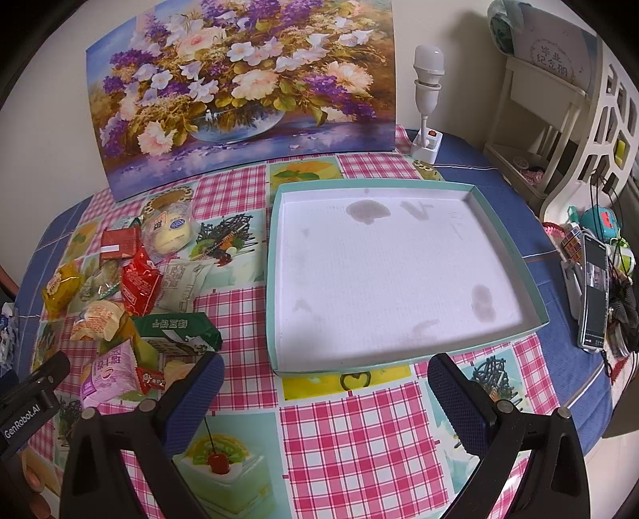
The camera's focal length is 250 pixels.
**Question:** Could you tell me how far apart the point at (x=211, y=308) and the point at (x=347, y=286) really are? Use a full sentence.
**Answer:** A string stretched from the point at (x=211, y=308) to the point at (x=347, y=286) would measure 14.1 centimeters.

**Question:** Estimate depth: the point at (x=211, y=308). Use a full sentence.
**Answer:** The z-distance from the camera to the point at (x=211, y=308) is 23.5 centimeters.

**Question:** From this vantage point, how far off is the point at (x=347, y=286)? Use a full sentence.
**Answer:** From the lens, the point at (x=347, y=286) is about 24.3 centimeters away.

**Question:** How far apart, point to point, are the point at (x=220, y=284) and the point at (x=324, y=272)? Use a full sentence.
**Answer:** The point at (x=324, y=272) lies at a distance from the point at (x=220, y=284) of about 11.4 centimeters.

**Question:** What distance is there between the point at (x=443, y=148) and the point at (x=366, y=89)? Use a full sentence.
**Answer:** Between the point at (x=443, y=148) and the point at (x=366, y=89), the distance is 21.6 centimeters.

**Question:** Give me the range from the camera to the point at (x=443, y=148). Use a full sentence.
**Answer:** Measured from the camera, the point at (x=443, y=148) is 42.3 centimeters away.

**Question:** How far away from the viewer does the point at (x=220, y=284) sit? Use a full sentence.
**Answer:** The camera's distance to the point at (x=220, y=284) comes out to 25.1 centimeters.

